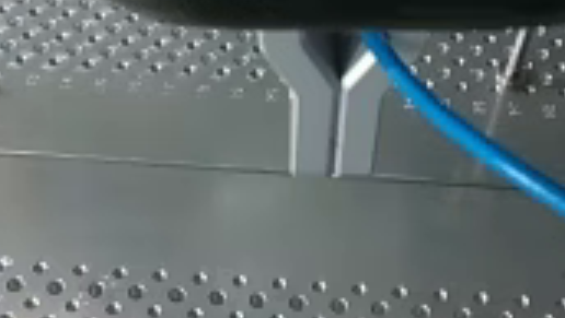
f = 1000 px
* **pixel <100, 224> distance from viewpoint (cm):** 52
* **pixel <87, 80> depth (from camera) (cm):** 58
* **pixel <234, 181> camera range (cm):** 54
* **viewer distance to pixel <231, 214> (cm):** 52
